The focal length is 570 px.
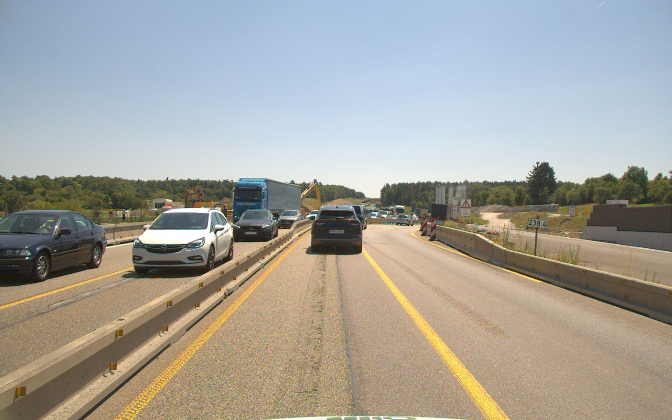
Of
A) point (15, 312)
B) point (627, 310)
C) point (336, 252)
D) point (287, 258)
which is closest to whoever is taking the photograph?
point (15, 312)

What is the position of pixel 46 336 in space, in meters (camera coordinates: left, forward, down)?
(3.49, 6.69, 1.47)

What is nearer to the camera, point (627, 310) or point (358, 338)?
point (358, 338)

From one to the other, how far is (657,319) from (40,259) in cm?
1141

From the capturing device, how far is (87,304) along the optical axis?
29.2 feet

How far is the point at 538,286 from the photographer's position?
1202 centimetres

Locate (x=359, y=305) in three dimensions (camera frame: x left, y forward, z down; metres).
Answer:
(-0.29, 8.94, 1.48)

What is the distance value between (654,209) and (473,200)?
22331 mm

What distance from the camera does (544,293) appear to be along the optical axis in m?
11.0

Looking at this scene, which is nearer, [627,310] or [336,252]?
[627,310]

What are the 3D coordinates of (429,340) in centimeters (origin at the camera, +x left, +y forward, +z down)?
(-103, 662, 149)

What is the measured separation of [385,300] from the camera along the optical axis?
9452 mm

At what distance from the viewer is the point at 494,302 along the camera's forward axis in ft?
31.4

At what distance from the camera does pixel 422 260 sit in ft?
57.2

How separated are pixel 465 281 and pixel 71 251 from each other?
883 centimetres

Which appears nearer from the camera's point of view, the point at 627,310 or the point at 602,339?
the point at 602,339

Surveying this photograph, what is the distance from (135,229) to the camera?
25744 millimetres

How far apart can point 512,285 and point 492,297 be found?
2167 mm

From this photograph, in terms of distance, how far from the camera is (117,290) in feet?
34.3

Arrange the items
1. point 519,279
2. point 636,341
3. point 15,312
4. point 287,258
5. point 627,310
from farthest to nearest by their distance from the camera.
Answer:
point 287,258, point 519,279, point 627,310, point 15,312, point 636,341

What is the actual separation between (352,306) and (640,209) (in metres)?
73.6

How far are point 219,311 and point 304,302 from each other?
1484 millimetres

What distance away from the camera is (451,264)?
16338 mm
